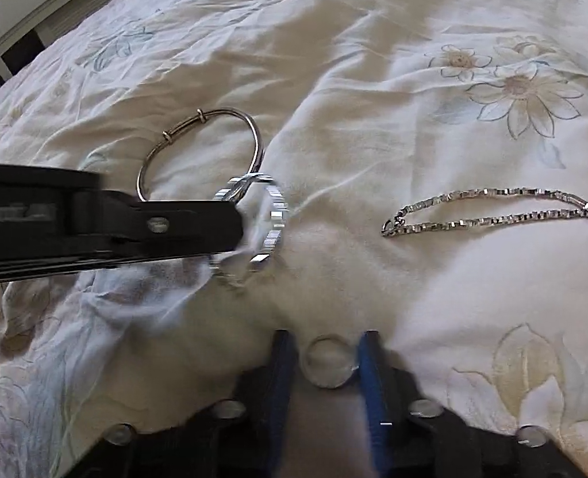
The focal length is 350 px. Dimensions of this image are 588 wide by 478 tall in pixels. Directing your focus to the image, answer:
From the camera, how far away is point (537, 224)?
10.7 centimetres

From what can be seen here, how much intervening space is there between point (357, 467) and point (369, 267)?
68mm

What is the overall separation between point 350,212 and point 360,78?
87 mm

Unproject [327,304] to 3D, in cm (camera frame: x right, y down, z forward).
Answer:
(1.1, 2.2, 11.9)

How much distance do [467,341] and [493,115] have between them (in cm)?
10.9

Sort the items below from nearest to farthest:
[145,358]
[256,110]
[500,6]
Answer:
[145,358] < [256,110] < [500,6]

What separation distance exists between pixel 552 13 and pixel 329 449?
1.142 feet

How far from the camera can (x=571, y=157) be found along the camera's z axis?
0.111 m

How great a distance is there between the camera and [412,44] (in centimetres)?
18.8

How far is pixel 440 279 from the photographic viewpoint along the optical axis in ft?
0.371

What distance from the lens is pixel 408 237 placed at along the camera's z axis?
0.410 ft

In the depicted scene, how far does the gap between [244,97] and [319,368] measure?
0.147 metres

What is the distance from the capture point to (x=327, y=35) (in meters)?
0.193

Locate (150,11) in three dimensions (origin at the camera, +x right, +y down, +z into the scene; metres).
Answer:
(-0.222, -0.339, 0.418)

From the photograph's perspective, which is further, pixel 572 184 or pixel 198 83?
pixel 198 83

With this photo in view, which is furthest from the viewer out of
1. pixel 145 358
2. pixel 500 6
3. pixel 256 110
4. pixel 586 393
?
pixel 500 6

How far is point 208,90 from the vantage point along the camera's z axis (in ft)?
0.623

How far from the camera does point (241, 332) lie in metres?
0.120

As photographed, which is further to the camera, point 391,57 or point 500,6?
point 500,6

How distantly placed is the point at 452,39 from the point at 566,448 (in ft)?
0.735

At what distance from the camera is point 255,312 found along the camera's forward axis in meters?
0.122

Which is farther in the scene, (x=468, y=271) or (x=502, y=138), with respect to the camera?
(x=502, y=138)

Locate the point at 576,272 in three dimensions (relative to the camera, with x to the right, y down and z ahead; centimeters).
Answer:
(9.3, 1.0, 9.0)
